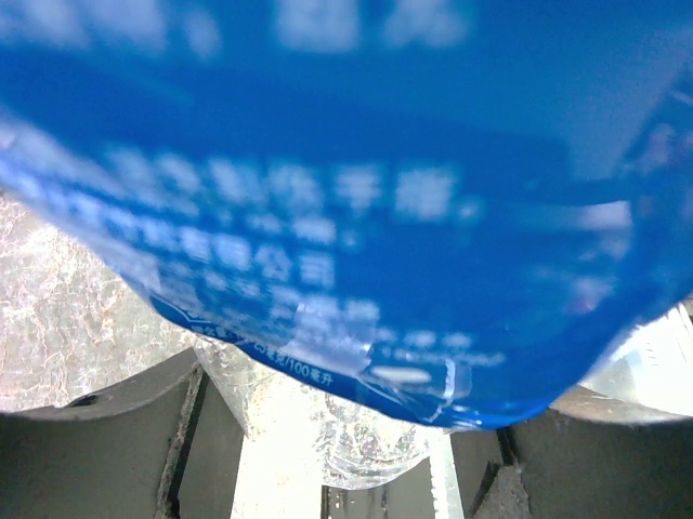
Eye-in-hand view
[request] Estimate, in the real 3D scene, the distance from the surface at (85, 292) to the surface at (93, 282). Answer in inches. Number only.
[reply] 0.6
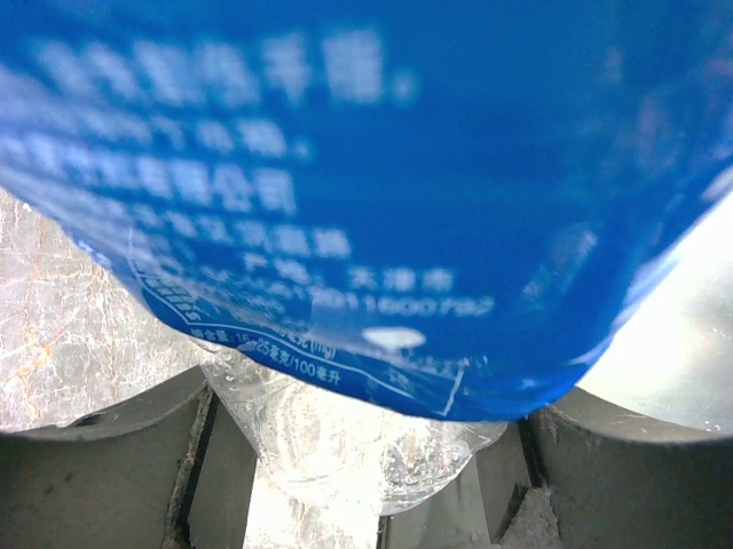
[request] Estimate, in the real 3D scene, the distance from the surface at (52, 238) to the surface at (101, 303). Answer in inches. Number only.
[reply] 2.9
